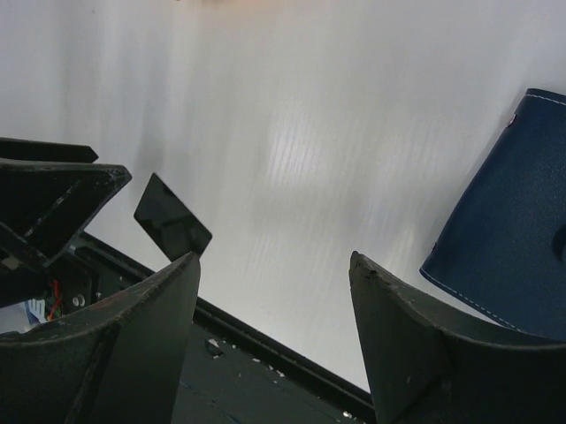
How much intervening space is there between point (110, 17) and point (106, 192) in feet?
0.610

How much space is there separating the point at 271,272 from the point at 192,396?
152 millimetres

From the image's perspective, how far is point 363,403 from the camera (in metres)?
0.232

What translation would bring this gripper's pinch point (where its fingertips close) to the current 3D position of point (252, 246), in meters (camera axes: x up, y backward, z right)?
(-0.003, -0.112, -0.019)

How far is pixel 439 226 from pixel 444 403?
0.143 metres

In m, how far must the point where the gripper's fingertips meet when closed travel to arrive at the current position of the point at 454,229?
0.099

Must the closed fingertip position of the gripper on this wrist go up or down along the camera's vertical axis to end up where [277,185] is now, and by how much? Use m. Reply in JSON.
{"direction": "up", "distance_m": 0.041}

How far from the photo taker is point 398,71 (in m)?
0.195

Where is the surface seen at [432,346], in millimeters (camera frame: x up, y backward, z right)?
(-27, -70, 31)

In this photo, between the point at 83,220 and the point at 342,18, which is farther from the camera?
the point at 83,220

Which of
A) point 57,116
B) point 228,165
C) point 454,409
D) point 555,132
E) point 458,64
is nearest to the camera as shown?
point 454,409

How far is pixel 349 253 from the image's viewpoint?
0.731ft

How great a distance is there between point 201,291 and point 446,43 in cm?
24.8

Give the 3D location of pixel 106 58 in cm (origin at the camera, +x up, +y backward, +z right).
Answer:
(14.7, -32.2, -16.5)

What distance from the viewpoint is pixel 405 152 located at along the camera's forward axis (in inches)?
7.79

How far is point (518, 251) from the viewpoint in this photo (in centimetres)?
16.3

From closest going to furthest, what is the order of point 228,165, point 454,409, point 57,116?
point 454,409 → point 228,165 → point 57,116

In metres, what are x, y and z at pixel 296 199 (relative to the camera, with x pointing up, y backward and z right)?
(0.011, -0.238, 0.009)

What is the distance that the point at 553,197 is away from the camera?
15.4 centimetres

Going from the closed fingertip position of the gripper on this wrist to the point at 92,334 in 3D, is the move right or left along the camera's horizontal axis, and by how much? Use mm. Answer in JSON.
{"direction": "left", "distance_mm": 33}

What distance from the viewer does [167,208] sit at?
303 mm

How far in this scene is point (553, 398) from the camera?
0.045 metres

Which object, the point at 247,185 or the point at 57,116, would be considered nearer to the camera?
the point at 247,185

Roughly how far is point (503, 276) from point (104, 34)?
0.370 m

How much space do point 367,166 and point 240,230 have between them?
108 mm

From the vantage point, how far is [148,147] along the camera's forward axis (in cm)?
30.7
